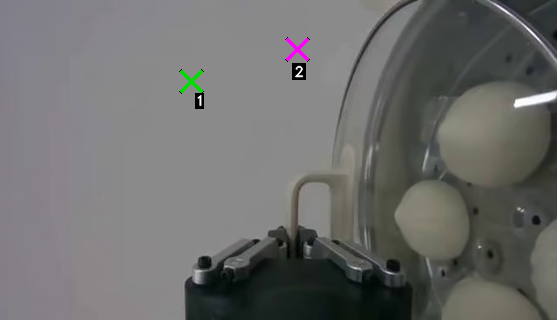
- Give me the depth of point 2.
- 52.0 cm.
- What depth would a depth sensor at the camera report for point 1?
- 51.1 cm.
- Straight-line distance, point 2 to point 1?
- 20.0 cm.
